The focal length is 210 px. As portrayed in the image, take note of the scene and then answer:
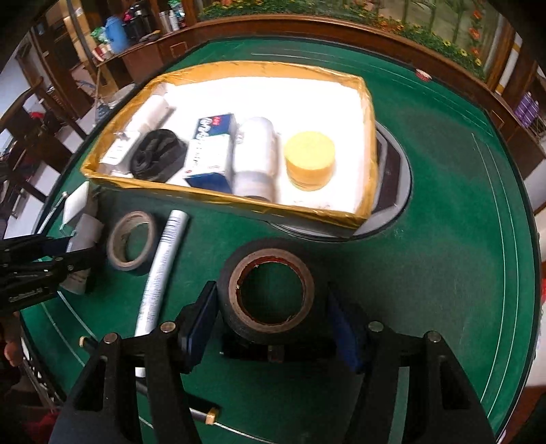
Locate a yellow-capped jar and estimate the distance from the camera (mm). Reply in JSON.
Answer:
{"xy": [309, 161], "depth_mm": 149}

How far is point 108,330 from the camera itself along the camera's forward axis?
0.133 m

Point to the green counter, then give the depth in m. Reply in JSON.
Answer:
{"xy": [444, 256], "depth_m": 0.144}

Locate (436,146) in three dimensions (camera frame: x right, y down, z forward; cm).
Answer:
(21.7, -11.1, 19.9)

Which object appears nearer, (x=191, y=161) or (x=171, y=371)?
(x=171, y=371)

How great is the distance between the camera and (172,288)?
0.149 metres

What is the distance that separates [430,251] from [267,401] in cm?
18.1

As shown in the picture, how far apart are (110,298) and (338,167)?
0.244 meters

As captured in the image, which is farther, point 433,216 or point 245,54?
point 245,54

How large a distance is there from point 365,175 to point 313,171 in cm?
3.8

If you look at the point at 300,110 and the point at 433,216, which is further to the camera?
the point at 300,110

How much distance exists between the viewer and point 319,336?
0.409 ft

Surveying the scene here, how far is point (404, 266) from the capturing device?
14.5 centimetres

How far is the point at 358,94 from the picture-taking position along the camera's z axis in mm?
187

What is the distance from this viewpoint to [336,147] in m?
0.184

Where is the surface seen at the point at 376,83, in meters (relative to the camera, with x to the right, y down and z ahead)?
(0.178, -0.249, 0.262)

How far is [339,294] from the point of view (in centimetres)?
10.4

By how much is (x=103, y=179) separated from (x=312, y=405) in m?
0.260

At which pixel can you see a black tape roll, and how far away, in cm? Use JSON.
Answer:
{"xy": [266, 290], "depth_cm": 14.6}

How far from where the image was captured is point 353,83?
0.184m
